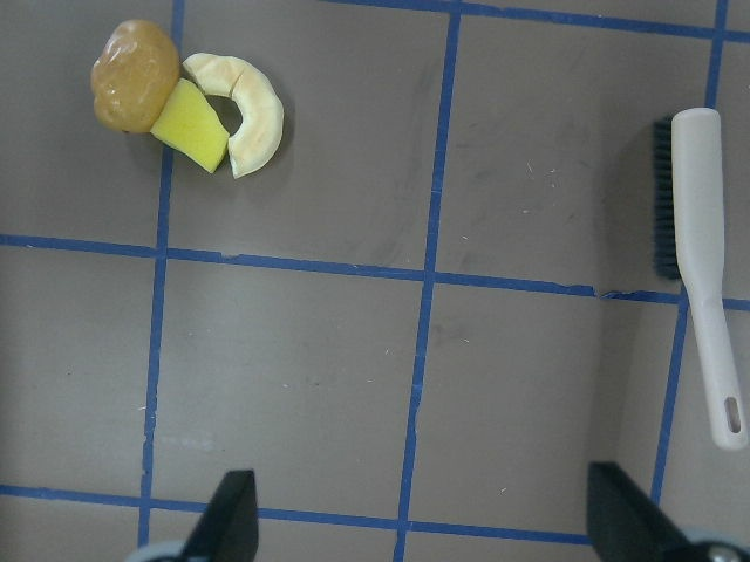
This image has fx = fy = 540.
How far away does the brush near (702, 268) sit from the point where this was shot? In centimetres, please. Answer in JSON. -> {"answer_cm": 43.8}
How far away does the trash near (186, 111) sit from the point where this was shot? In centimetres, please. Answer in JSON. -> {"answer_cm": 45.6}
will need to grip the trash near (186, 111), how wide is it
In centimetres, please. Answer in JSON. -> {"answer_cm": 5.7}
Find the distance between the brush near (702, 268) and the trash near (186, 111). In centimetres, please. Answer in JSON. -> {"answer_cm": 44.2}
